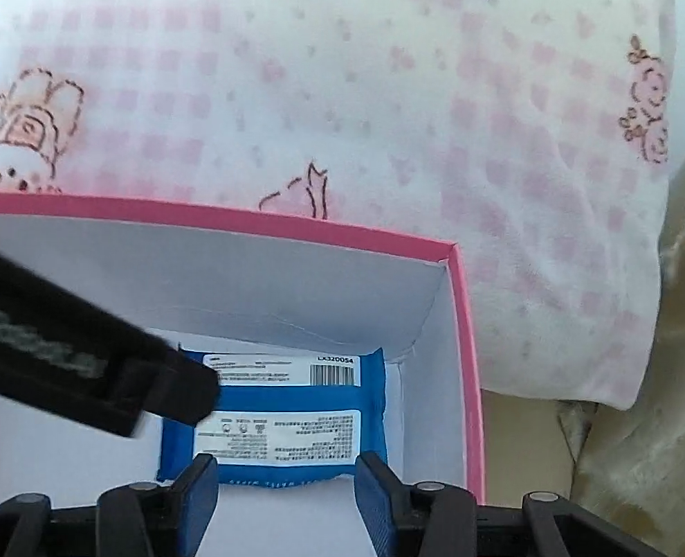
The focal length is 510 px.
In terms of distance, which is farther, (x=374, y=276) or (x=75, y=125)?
(x=75, y=125)

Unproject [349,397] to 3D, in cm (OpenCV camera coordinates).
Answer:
(0.4, 6.4, 27.6)

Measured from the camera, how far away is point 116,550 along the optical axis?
0.207 ft

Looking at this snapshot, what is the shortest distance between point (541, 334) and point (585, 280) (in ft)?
0.152

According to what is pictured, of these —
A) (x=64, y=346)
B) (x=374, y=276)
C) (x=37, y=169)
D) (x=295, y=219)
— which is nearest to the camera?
(x=64, y=346)

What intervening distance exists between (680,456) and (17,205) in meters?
0.617

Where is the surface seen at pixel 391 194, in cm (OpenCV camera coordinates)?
(3.0, -5.0, 30.3)

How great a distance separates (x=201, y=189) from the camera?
0.304 metres

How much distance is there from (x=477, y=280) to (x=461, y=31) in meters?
0.152

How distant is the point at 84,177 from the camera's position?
303mm

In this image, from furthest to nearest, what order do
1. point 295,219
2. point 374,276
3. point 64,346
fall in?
1. point 374,276
2. point 295,219
3. point 64,346

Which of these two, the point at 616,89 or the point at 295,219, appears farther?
the point at 616,89

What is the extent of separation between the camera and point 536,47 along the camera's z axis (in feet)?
0.917

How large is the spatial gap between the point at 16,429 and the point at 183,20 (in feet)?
0.902

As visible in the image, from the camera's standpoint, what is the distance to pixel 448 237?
30.3 cm

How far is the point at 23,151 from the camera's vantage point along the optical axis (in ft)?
0.976

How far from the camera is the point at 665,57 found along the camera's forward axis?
28.0 cm

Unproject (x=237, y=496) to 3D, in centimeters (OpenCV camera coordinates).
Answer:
(-5.5, 11.6, 25.5)

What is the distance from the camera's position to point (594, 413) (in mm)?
585

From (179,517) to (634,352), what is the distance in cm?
36.2

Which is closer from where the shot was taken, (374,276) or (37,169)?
(374,276)

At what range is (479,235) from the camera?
0.995ft

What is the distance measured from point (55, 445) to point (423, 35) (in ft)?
1.065
